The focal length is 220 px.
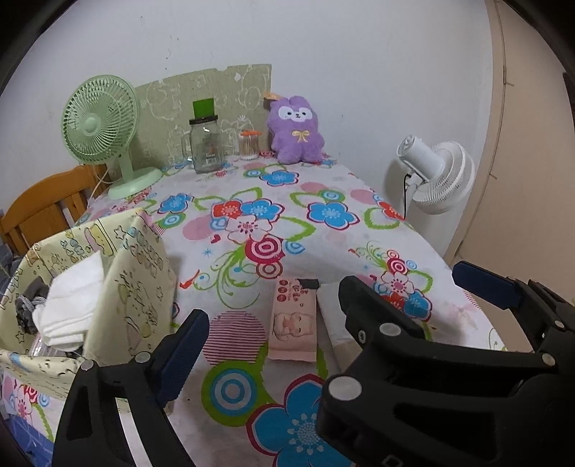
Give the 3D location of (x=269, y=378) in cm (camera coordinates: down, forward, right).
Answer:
(10.0, 15.4, -1.6)

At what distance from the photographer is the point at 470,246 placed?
941 mm

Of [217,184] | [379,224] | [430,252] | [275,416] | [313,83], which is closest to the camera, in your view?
[275,416]

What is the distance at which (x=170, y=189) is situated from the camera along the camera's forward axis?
0.438 m

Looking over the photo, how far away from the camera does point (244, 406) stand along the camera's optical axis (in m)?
0.134

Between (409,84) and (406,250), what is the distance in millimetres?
714

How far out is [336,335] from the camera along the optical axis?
170 millimetres

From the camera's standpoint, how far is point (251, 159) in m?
0.564

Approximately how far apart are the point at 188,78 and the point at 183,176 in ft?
0.995

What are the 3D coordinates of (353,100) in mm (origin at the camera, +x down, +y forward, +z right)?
(-489, 572, 207)

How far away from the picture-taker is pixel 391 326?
0.061 meters

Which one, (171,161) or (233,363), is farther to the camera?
(171,161)

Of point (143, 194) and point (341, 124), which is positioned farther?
point (341, 124)

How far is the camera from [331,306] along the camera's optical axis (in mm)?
192

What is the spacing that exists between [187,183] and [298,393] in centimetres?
47.6

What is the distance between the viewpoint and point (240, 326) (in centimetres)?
19.1

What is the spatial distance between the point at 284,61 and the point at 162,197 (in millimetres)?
503

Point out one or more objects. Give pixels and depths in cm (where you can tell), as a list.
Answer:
- pink tissue pack (293,320): 18.6 cm
- flowered table (323,230): 30.5 cm
- grey drawstring pouch (31,302)
- purple plush (297,131): 49.6 cm
- folded white cloth (72,302)
